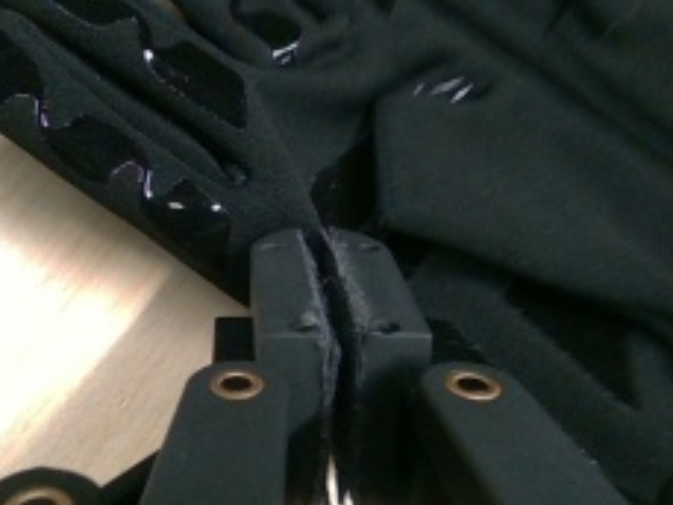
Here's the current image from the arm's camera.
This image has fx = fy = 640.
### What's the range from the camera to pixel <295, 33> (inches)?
5 in

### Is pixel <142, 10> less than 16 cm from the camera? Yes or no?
yes

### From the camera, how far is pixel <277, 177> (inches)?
4 in

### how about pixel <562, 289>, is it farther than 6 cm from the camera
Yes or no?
yes

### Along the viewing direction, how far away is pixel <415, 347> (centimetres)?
8 cm

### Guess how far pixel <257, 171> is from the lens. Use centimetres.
10 cm

